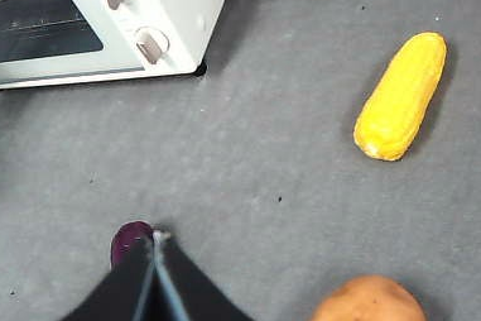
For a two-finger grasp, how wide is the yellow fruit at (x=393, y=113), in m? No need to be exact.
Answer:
0.04 meters
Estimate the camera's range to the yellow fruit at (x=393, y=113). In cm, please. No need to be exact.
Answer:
44 centimeters
